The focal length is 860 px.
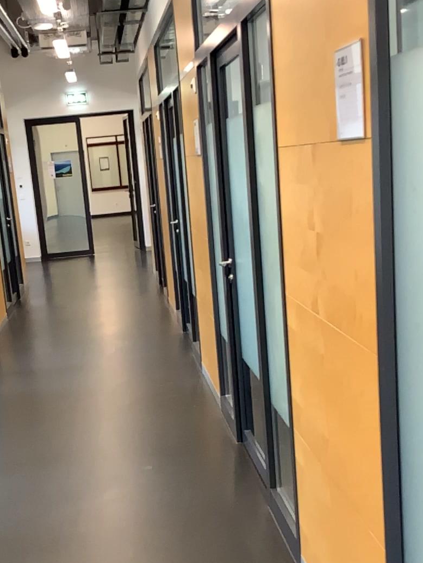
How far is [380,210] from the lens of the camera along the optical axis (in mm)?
1991

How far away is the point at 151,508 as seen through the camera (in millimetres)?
3910

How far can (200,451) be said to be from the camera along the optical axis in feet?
15.3

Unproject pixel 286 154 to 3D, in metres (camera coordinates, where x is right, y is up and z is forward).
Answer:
(0.23, 0.40, 2.77)

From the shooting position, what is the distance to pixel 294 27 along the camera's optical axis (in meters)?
2.52

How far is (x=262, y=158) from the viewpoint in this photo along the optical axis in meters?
4.10

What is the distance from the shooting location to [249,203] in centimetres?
422

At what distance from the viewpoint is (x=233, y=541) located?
3543mm

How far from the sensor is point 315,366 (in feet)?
8.81

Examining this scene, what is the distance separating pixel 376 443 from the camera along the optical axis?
215cm
